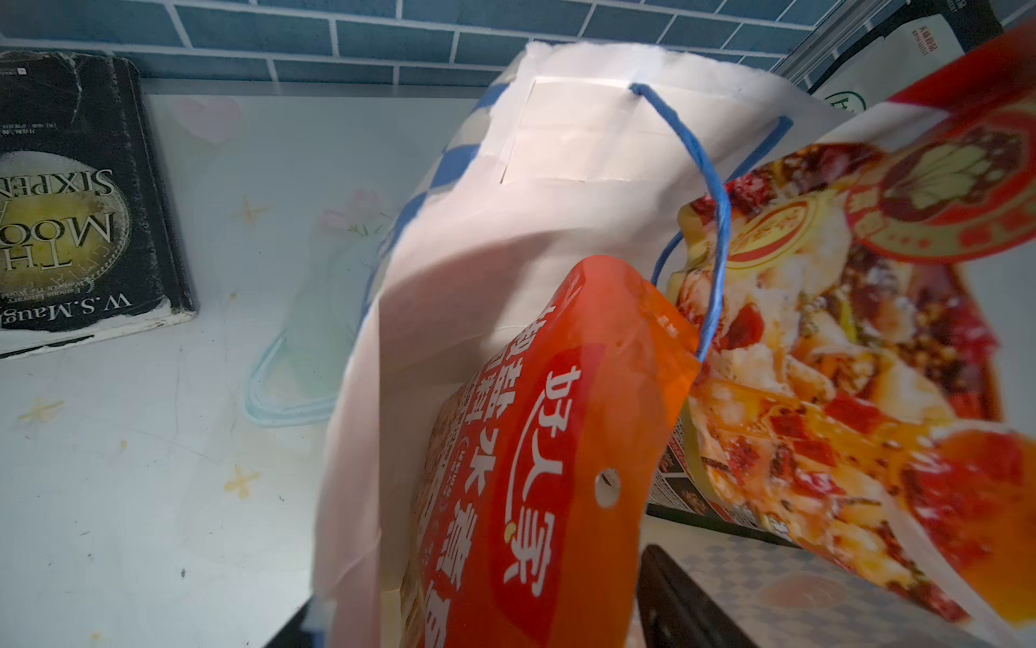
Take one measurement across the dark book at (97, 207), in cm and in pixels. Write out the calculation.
Physical span ≈ 22.1 cm
Opposite edges: (97, 56), (97, 339)
Span in pixels = 339 − 56 = 283 px
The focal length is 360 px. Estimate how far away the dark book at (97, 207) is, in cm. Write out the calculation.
Depth = focal length × physical span ÷ span in pixels = 360 × 22.1 ÷ 283 = 28.1 cm
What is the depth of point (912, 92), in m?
0.104
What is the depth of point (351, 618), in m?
0.077
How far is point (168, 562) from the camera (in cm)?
25.3
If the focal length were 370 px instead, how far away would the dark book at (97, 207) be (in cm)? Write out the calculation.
Depth = focal length × physical span ÷ span in pixels = 370 × 22.1 ÷ 283 = 28.9 cm
